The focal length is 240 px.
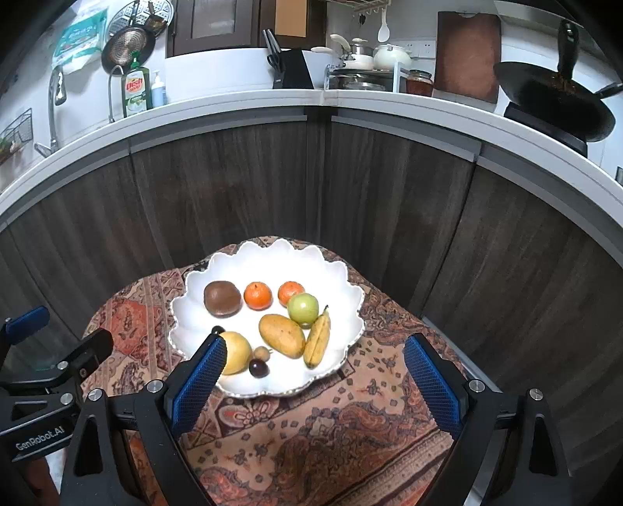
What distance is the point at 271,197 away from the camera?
572 mm

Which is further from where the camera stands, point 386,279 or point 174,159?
point 386,279

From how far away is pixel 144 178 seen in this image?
374mm

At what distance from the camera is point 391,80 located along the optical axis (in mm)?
663

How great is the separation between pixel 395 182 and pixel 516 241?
0.236m

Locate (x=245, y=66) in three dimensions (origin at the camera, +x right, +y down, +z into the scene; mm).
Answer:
(-291, -839, 711)

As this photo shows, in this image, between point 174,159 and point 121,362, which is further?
point 174,159

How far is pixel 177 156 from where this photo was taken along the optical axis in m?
0.391

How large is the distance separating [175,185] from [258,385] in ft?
1.374

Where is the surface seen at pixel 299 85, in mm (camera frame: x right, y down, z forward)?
(-64, -753, 782)

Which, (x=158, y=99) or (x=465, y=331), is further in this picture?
(x=158, y=99)

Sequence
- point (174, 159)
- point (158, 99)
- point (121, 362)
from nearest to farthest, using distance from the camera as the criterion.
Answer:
point (121, 362) → point (174, 159) → point (158, 99)

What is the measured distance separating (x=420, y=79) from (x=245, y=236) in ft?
2.640

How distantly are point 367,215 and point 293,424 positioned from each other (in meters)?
0.416

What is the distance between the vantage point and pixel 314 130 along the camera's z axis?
0.519m

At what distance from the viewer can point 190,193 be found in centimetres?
45.4

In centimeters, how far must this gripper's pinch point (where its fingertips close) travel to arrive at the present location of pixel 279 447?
21.1

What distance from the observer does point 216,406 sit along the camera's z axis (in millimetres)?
265

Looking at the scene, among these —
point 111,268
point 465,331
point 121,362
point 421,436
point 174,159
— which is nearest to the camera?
point 421,436

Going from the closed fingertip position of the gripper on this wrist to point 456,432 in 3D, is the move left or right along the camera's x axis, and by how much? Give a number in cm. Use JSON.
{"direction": "right", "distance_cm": 4.6}

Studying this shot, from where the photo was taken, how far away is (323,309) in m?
0.386

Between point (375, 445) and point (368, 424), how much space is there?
3.1 centimetres

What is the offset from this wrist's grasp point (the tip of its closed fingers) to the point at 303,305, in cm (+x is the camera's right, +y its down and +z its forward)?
(-1.7, 1.7, 21.2)

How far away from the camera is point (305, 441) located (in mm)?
237

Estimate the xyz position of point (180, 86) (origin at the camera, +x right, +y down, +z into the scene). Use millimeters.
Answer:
(-524, -707, 626)

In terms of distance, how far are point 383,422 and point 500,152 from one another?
383mm

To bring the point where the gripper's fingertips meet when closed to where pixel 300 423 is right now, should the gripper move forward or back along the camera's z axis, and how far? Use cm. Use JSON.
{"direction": "forward", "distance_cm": 12.8}
